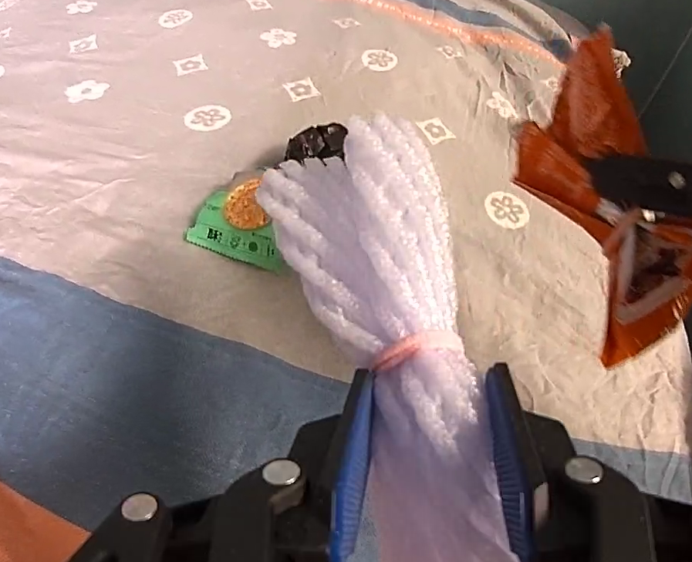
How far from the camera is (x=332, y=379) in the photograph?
0.26 m

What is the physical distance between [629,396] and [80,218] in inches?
16.46

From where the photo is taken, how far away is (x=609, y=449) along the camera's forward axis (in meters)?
0.25

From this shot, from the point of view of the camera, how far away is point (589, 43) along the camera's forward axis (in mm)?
161

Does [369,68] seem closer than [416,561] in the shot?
No

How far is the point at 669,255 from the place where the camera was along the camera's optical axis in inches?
6.27

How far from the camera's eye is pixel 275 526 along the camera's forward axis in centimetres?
7.1

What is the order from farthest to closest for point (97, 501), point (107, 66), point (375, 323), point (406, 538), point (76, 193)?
1. point (107, 66)
2. point (76, 193)
3. point (97, 501)
4. point (375, 323)
5. point (406, 538)

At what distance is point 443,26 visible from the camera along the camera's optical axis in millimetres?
669

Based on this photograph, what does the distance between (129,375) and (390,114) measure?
0.37m

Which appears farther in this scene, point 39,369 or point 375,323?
point 39,369

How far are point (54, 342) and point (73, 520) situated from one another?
0.10 m

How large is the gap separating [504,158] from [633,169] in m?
0.33

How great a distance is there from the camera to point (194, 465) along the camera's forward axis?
214 millimetres

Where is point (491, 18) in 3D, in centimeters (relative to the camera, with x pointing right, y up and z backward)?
(23.8, 46.1, -70.7)

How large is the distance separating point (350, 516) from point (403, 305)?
0.06m

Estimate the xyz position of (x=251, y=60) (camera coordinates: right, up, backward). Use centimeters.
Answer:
(-11.7, 24.8, -49.6)

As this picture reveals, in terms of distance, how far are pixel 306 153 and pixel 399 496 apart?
29.1 centimetres

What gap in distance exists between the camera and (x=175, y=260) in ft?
0.99

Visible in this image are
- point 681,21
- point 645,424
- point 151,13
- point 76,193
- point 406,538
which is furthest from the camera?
point 681,21

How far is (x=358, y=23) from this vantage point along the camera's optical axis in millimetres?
598

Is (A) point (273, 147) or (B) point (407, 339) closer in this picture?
(B) point (407, 339)

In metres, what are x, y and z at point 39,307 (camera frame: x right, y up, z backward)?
(-0.193, -0.017, -0.251)
